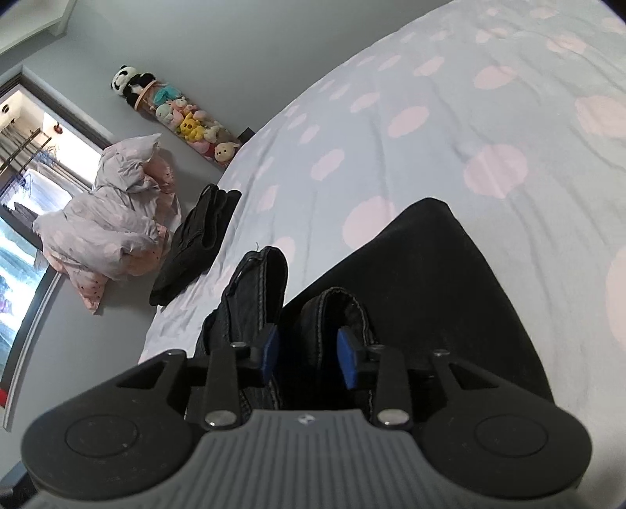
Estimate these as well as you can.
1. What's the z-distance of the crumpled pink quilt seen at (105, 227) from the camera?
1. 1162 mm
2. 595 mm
1.
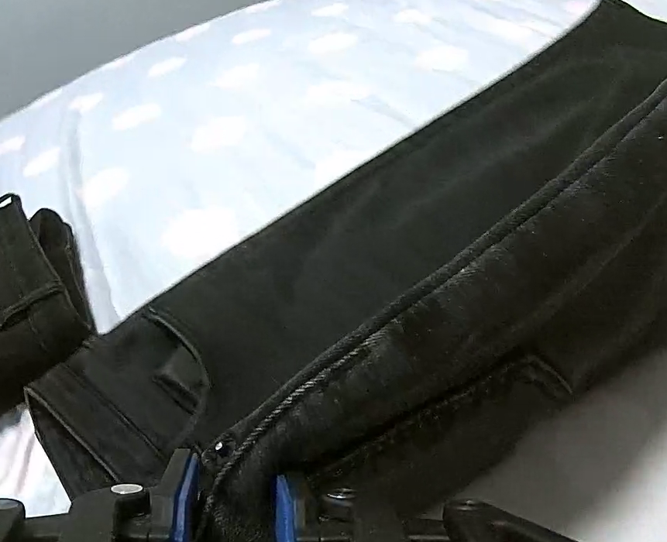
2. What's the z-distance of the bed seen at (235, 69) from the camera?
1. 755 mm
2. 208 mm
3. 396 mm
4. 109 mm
1.
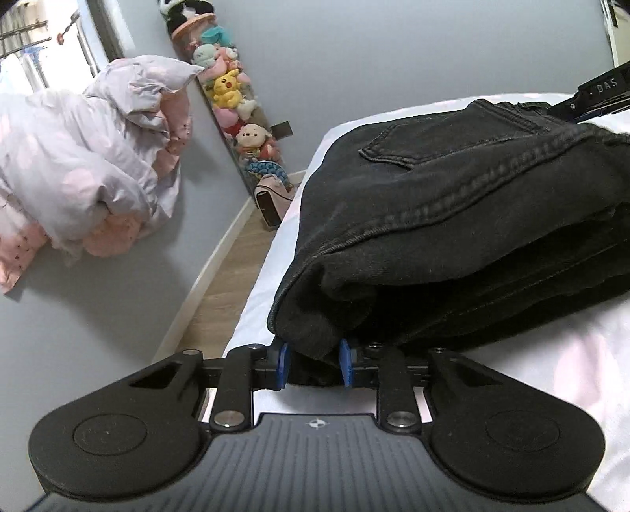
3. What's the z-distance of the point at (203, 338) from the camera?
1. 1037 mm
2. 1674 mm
1.
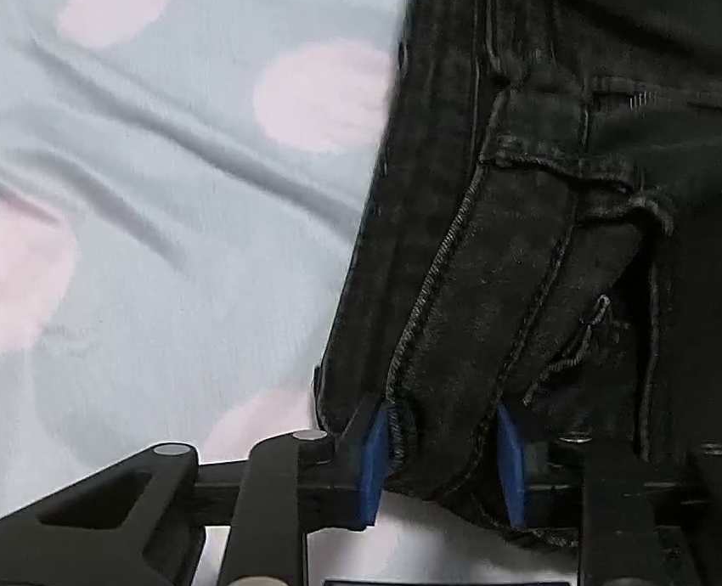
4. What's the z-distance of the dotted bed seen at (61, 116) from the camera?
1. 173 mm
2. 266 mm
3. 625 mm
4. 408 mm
2.
